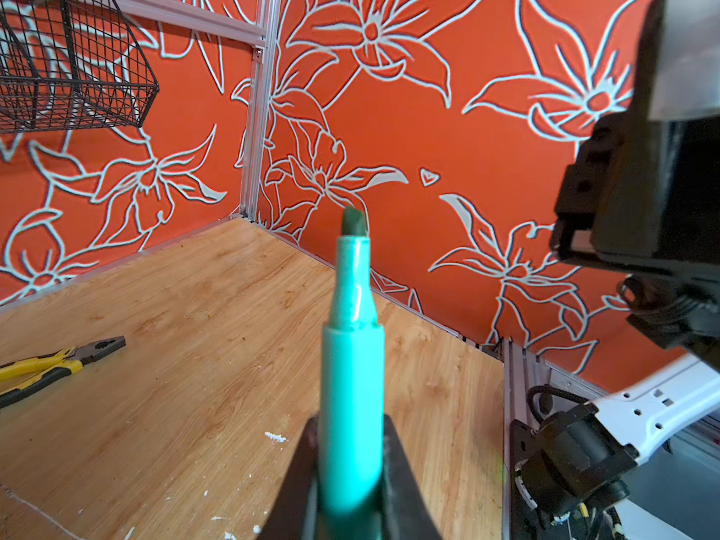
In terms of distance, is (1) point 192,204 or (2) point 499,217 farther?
(1) point 192,204

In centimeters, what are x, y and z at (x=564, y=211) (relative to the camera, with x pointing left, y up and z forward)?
(-10.8, 2.9, 16.7)

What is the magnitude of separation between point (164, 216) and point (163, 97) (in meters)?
0.221

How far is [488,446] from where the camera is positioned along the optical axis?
1.588ft

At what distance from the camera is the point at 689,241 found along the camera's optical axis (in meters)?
0.117

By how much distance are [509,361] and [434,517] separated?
0.370 m

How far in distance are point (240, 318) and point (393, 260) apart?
0.383 metres

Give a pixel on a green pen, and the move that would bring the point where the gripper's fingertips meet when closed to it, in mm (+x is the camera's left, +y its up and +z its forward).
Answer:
(352,356), offset (-5, 30, -28)

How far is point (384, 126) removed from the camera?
63.3cm

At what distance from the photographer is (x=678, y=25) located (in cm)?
7.8

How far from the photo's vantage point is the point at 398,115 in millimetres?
615

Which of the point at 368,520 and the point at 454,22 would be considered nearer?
the point at 368,520

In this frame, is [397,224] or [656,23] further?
[397,224]

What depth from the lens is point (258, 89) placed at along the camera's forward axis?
68.6 centimetres

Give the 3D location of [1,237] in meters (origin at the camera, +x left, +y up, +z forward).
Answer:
(0.504, 0.042, 0.394)

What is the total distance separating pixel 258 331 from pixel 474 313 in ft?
1.598

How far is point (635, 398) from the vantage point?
14.56 inches

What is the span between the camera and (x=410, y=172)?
2.135 feet
